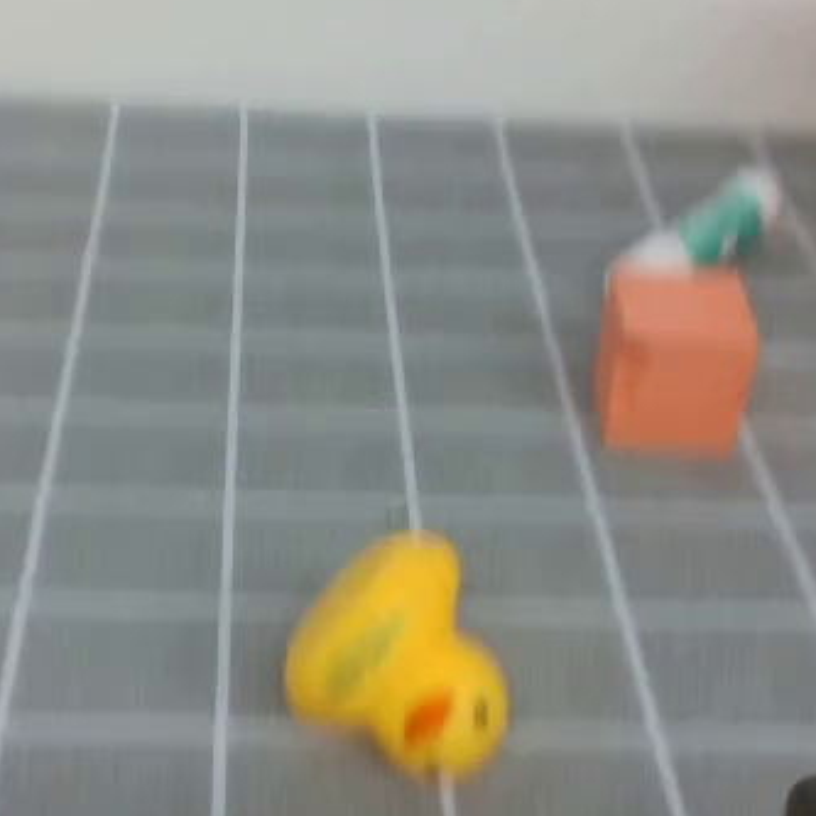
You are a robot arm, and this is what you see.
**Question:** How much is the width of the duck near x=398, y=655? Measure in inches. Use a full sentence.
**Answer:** The duck near x=398, y=655 is roughly 1.7 inches across.

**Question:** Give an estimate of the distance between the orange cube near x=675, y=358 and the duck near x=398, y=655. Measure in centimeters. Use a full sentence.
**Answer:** From the orange cube near x=675, y=358 to the duck near x=398, y=655 it is 14.2 centimeters.

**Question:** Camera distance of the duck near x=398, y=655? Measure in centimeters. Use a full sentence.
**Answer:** From where the picture was taken, the duck near x=398, y=655 is about 30.7 centimeters away.

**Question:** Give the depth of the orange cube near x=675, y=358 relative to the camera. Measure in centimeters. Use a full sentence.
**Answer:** From where the picture was taken, the orange cube near x=675, y=358 is about 40.0 centimeters away.

